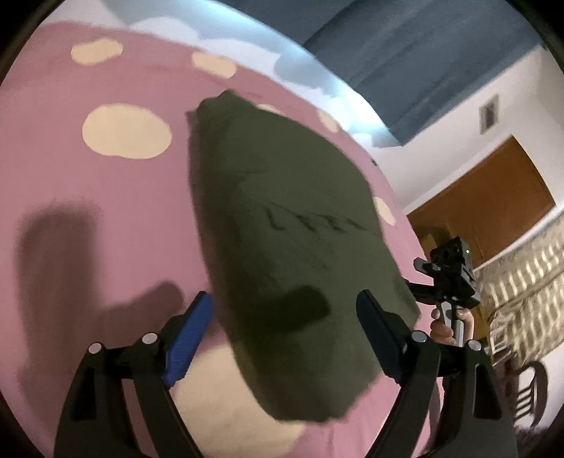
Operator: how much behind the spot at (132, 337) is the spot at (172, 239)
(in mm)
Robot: Approx. 48 millimetres
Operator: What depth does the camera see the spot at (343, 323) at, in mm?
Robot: Approx. 133 millimetres
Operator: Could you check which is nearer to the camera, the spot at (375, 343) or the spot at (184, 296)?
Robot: The spot at (375, 343)
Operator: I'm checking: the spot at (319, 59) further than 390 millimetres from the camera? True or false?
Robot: True
